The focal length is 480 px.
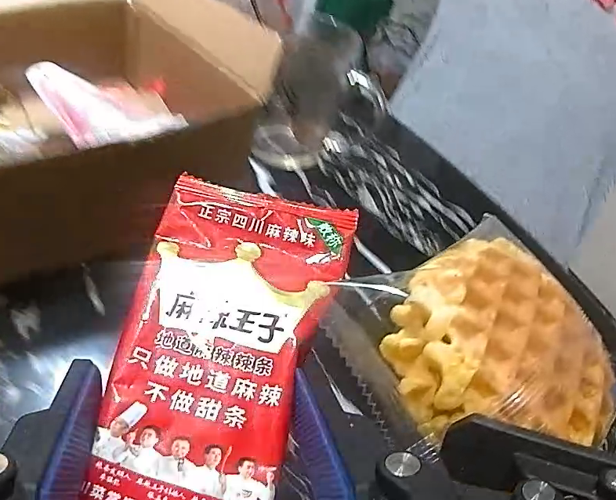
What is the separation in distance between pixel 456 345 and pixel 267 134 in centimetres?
26.5

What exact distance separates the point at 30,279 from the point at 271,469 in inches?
8.00

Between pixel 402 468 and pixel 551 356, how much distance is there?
0.08 metres

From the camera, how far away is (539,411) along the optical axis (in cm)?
11.9

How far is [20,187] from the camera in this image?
194 millimetres

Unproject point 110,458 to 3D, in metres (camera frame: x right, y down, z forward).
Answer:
(-0.044, 0.050, 0.098)

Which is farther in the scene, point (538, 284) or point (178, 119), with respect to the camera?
point (178, 119)

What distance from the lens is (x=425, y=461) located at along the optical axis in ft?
0.27

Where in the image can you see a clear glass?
(311, 92)

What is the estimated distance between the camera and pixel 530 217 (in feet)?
2.22

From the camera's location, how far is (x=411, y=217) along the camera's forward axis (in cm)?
37.6

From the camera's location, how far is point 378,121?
486mm

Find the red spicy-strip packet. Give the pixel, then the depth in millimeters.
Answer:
(209, 389), 113 millimeters

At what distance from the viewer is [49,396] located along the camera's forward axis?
19.6cm

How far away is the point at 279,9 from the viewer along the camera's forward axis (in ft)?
1.46

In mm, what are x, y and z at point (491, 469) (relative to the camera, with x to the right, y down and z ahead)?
(51, 55, 110)

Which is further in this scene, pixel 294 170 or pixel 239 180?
pixel 294 170

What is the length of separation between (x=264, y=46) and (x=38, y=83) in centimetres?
17.3

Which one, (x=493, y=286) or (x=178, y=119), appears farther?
(x=178, y=119)

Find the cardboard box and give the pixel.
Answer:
[52,186]
